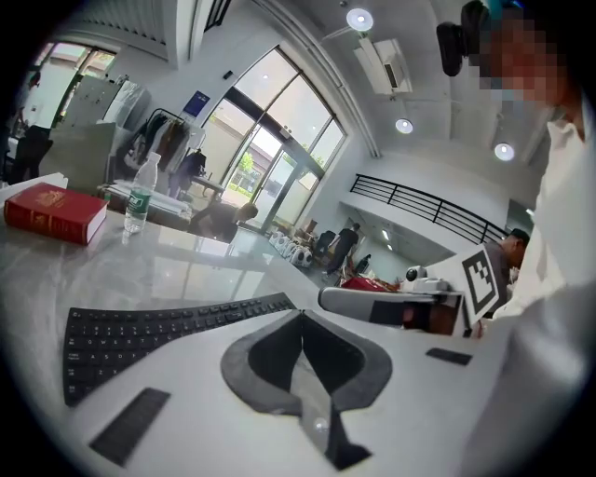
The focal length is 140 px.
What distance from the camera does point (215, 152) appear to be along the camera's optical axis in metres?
2.448

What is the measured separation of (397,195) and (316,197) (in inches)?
104.97

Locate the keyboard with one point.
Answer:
(159, 331)

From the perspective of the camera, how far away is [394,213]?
3675 mm

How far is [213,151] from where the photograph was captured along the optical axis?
241.6 cm

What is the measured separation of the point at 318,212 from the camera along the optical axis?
4.638 m

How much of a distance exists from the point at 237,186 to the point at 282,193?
1.263 m

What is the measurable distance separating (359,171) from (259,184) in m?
3.940

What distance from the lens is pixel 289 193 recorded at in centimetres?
401.1

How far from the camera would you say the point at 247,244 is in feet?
9.354

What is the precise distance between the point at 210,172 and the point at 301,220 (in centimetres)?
285.1

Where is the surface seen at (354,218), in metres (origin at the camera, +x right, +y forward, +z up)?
(2.431, 6.033, 0.889)

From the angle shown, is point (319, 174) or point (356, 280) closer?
point (356, 280)

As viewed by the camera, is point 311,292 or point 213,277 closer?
point 213,277

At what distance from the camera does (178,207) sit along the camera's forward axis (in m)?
1.581

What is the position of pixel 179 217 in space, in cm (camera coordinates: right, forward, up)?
(-148.9, 141.1, 25.6)

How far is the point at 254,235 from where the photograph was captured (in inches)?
143.92

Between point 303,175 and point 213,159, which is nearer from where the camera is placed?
point 213,159
